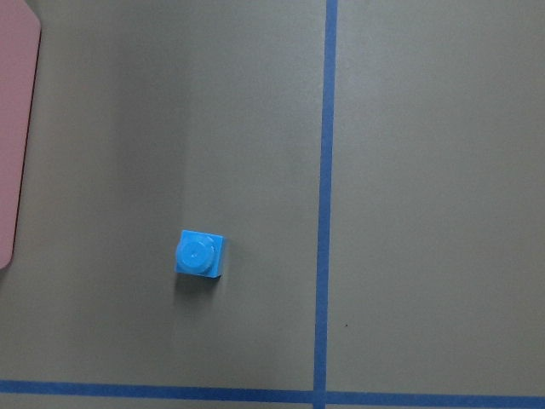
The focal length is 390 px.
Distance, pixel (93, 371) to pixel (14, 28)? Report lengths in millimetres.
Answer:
Just about 280 mm.
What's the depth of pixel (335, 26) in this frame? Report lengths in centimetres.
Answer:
Depth: 35.5 cm.
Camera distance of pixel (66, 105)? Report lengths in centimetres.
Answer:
Pixel (66, 105) sits about 34.3 cm away.
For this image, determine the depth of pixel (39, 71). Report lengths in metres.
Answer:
It's 0.346 m away.
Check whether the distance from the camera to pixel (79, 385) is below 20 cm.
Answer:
No.
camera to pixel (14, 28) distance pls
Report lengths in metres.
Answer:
0.308 m from the camera.
